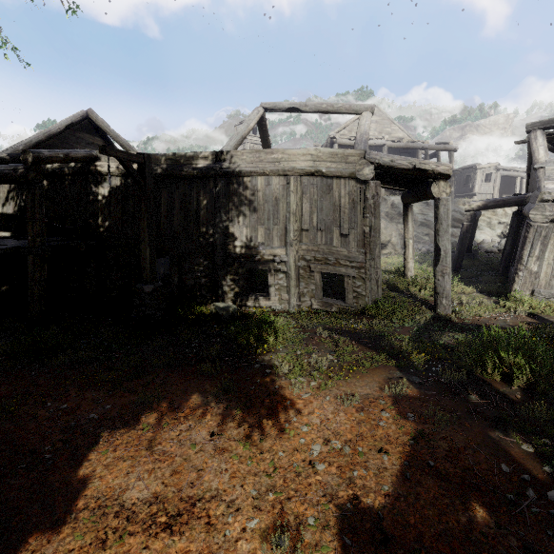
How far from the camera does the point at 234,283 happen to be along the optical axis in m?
10.2

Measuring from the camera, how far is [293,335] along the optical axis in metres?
7.59

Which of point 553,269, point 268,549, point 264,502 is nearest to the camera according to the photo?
point 268,549

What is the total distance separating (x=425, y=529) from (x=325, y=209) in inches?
307

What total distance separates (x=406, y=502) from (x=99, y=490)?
10.9 ft

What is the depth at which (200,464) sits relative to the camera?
150 inches

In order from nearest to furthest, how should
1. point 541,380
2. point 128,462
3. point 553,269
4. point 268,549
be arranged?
1. point 268,549
2. point 128,462
3. point 541,380
4. point 553,269

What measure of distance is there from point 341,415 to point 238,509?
1.99 m

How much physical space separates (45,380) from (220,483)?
4.65m

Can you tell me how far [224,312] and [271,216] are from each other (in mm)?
3364

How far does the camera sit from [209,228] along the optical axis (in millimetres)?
10134

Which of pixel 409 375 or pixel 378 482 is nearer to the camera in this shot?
pixel 378 482

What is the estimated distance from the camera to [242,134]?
11.5 metres

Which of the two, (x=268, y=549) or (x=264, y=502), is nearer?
(x=268, y=549)

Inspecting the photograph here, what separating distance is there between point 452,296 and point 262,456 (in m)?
9.23

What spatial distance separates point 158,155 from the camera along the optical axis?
10.2 meters

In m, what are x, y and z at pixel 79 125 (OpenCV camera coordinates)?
(-10.01, -7.74, 15.44)

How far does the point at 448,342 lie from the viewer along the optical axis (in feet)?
22.9

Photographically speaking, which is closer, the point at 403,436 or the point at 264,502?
the point at 264,502

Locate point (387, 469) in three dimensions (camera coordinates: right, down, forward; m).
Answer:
(1.30, 2.24, 3.59)

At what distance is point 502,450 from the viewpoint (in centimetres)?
378

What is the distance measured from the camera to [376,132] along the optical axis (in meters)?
29.4

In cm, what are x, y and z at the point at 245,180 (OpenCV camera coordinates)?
(-102, -313, 973)
